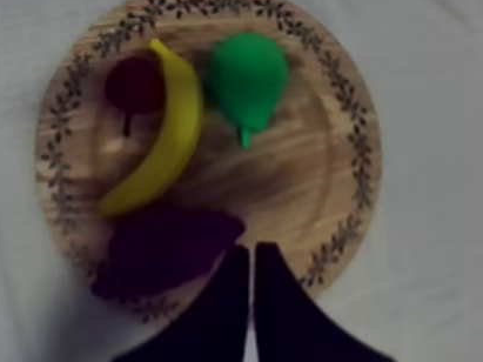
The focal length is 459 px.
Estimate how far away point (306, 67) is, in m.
0.410
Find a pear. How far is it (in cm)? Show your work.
Position in the image: (246, 80)
Edge pixels: (218, 109), (280, 47)
Span in pixels = sqrt((280 - 218)**2 + (109 - 47)**2) = 88 px
True span ~ 7.0 cm
Depth = focal length * true span / span in pixels = 459 * 7.0 / 88 = 36.5 cm
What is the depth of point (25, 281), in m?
0.337
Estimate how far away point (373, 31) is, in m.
0.439
